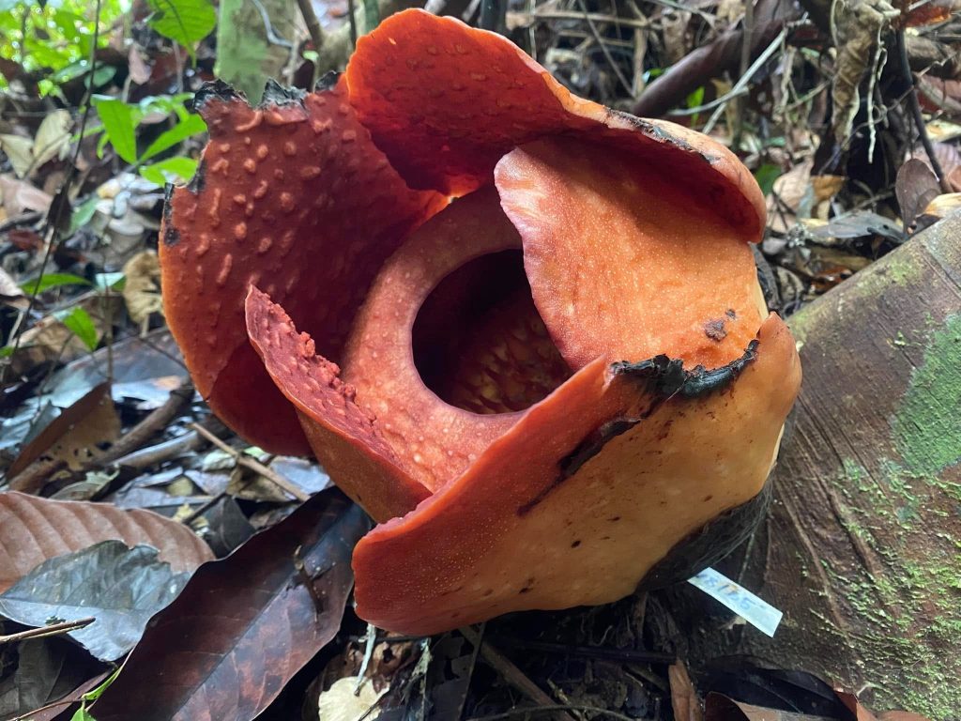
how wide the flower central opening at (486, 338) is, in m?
roughly 0.122 m

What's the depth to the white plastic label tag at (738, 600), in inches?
roughly 26.4 in

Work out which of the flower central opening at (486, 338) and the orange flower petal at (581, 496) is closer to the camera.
the orange flower petal

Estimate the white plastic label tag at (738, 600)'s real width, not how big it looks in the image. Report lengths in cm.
roughly 1.8 cm

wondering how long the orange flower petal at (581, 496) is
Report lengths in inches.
roughly 11.0 in

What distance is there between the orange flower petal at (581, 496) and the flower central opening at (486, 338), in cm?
roughly 26.2 cm

